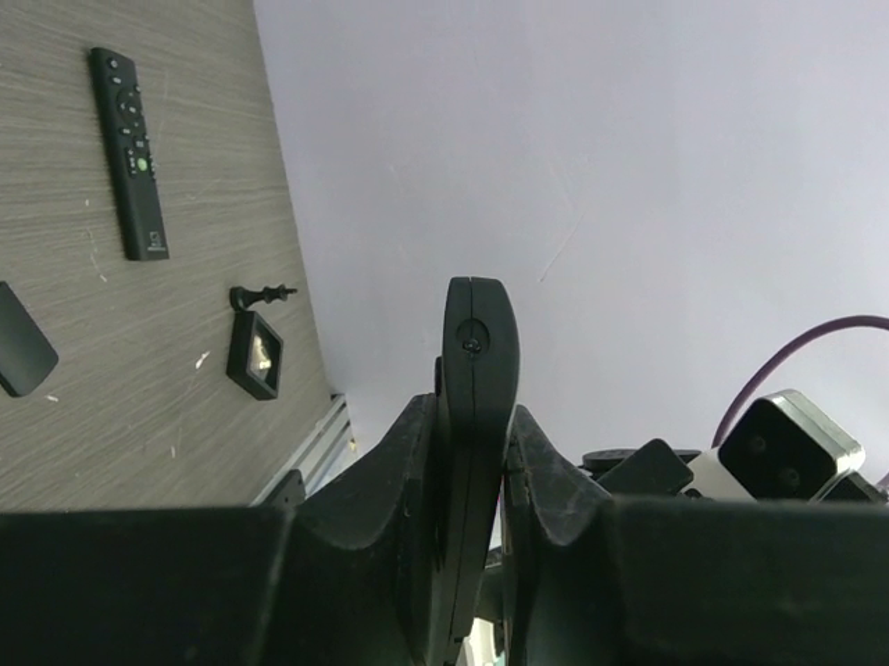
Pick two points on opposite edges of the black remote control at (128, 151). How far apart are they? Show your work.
True size ≈ 15.1 cm
Endpoints: (110, 52), (149, 260)
Apparent size = √((149 - 110)² + (260 - 52)²) = 212 px
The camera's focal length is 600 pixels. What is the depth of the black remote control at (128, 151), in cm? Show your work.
Distance = focal length · true size / apparent size = 600 · 15.1 / 212 = 42.7 cm
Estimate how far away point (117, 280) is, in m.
0.428
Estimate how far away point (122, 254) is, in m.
0.439
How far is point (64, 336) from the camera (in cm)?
37.5
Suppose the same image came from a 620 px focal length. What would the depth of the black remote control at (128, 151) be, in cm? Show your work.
Distance = focal length · true size / apparent size = 620 · 15.1 / 212 = 44.2 cm
